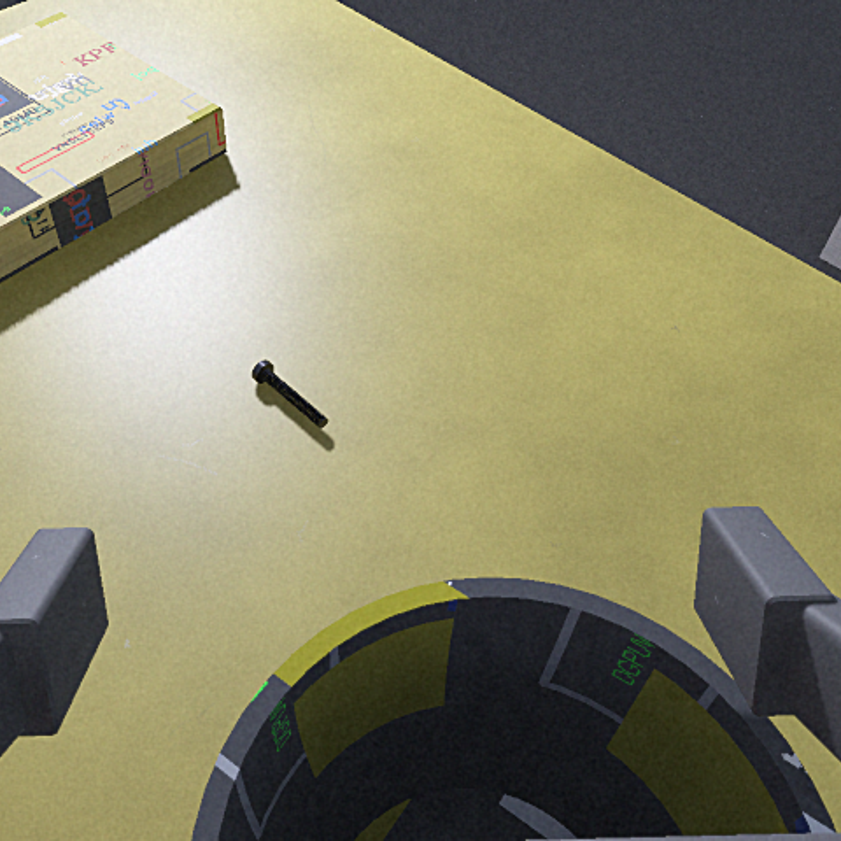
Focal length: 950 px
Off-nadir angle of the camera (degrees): 39°
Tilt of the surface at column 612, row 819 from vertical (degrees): 20°
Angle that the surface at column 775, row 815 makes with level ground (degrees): 88°
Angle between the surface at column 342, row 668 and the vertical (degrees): 2°
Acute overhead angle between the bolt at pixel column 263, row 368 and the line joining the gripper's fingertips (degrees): 47°
